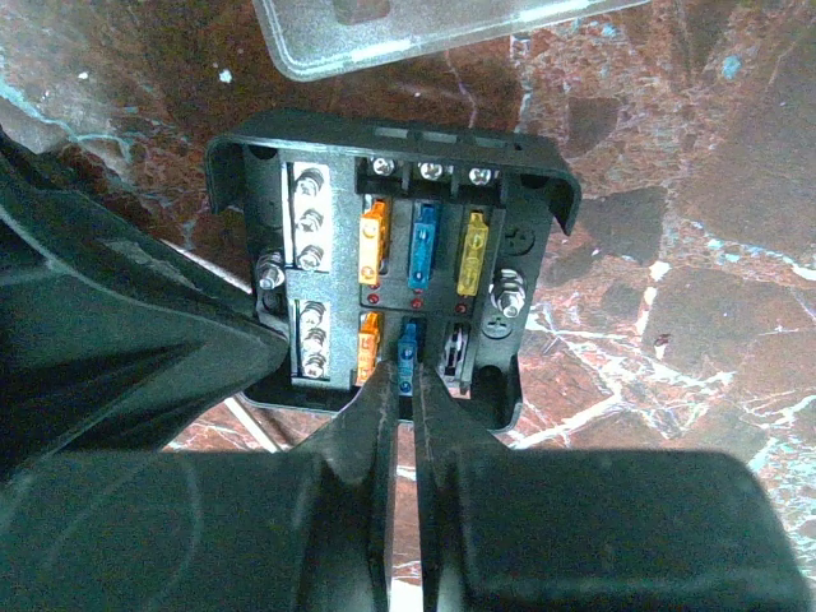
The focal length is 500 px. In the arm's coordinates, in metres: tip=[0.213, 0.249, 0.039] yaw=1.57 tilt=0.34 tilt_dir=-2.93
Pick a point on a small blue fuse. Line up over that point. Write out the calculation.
Small blue fuse: at (408, 351)
Where the gripper would land: (401, 317)
Gap right in the picture ≈ 0.005 m
Gap up in the picture ≈ 0.008 m, after correcting for the viewing angle (in raw pixels, the point is below the landing spot)
Picture right, in the arm's axes = (cos(yaw), sin(yaw)) = (cos(1.57), sin(1.57)) = (0.001, 1.000)
Picture up, in the arm's axes = (-sin(yaw), cos(yaw)) = (-1.000, 0.001)
Move = gap right · picture right + gap up · picture up = 0.005 · (0.001, 1.000) + 0.008 · (-1.000, 0.001) = (-0.008, 0.005) m
Target = tip + move = (0.213, 0.249) + (-0.008, 0.005) = (0.205, 0.254) m
Distance to move = √((-0.008)² + 0.005²) = 0.009 m
Already lined up (within 0.02 m)? 0.009 < 0.02, so yes
